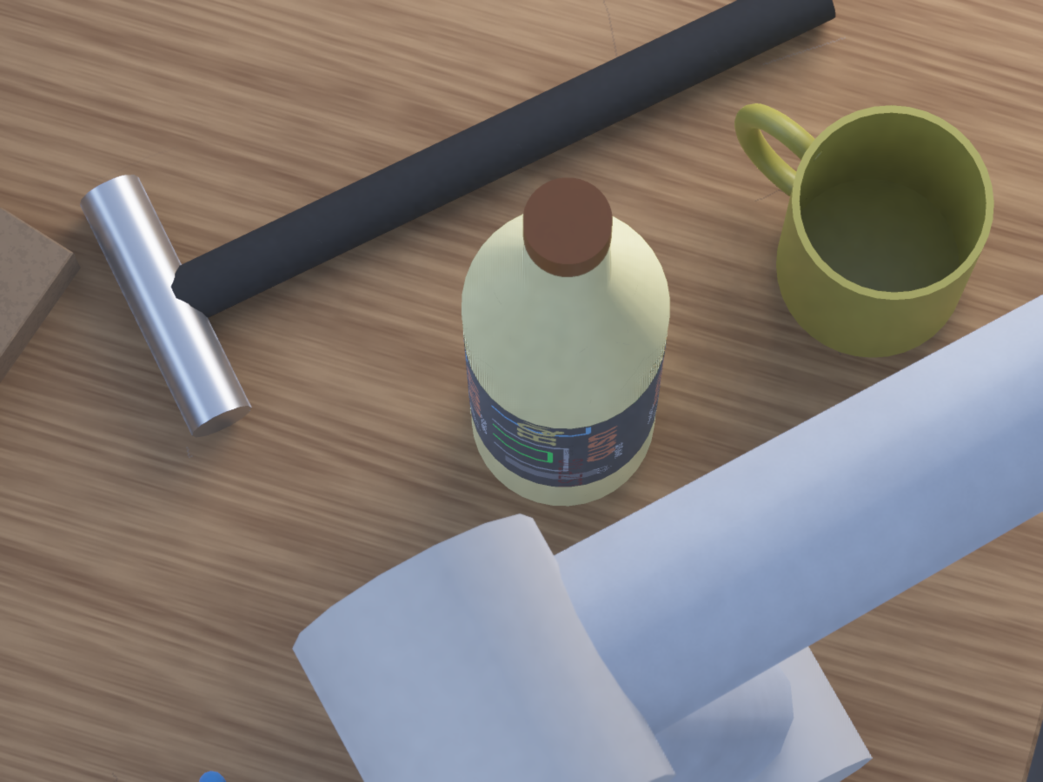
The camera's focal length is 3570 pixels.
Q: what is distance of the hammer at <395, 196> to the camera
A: About 1.48 m.
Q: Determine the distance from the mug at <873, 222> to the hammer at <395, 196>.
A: That's roughly 0.20 m.
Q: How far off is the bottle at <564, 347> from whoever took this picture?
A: Estimated at 1.26 m.
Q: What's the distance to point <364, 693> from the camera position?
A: That's 0.90 m.
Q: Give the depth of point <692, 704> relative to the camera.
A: Maybe 0.94 m.
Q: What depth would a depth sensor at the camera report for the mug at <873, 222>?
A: The camera is 1.49 m from the mug at <873, 222>.
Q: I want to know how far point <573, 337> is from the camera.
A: That's 1.26 m.
